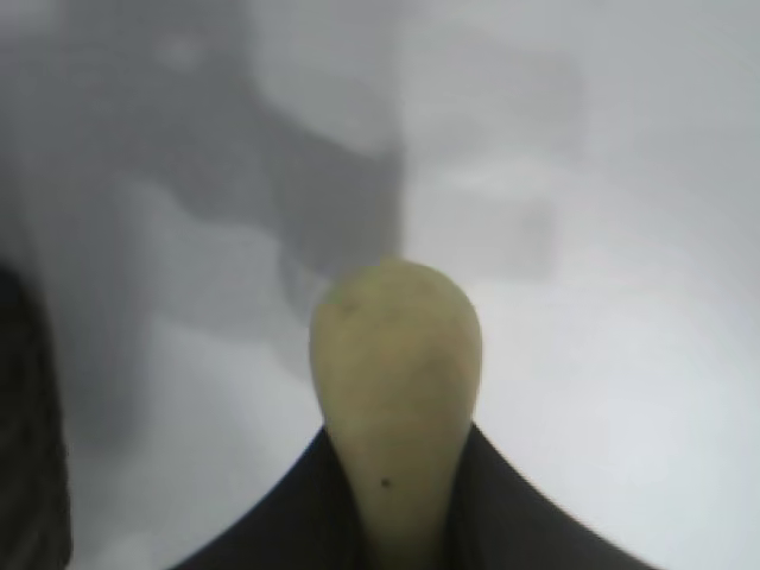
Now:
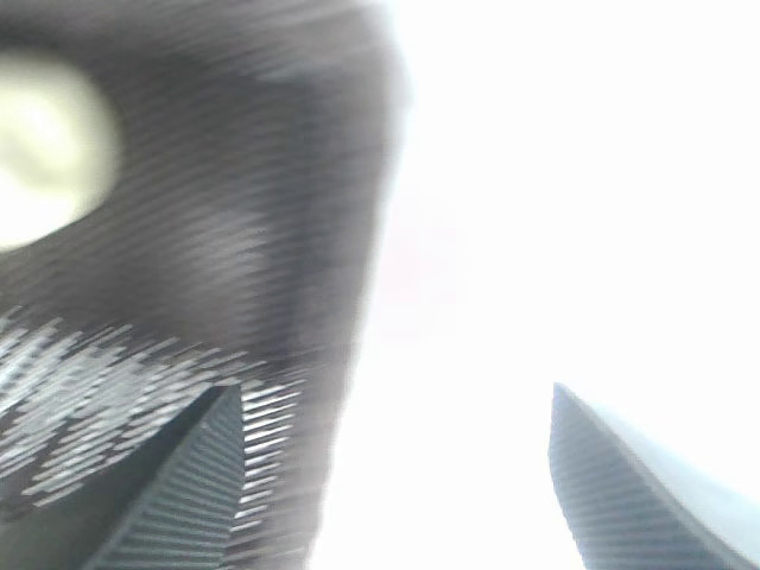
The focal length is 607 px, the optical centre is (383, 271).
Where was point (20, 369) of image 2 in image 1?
out of view
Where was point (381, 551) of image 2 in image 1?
out of view
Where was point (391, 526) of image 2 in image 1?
out of view
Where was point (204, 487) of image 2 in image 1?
on the gripper
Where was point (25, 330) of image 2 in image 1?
out of view
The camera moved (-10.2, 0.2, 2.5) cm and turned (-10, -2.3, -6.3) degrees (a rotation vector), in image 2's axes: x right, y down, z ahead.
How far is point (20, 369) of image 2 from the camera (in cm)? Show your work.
Match in image 1: out of view, so can't triangulate
Depth by eye ≈ 28.0 cm
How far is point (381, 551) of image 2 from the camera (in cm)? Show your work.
Match in image 1: out of view, so can't triangulate
Depth by eye ≈ 28.0 cm
